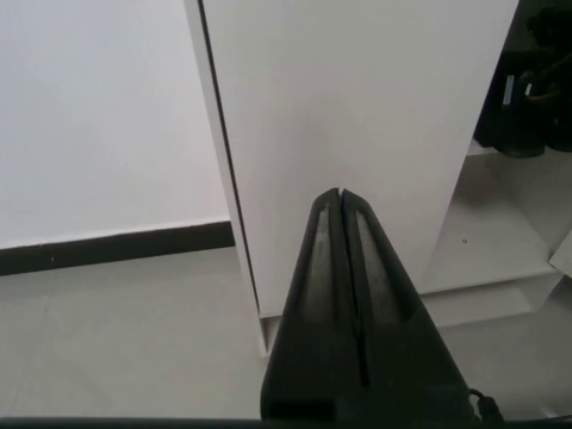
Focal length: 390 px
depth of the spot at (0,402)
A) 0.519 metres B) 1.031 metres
A) 0.519 metres
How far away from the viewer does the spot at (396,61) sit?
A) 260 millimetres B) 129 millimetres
A) 260 millimetres
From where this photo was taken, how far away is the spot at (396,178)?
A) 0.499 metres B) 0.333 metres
B) 0.333 metres
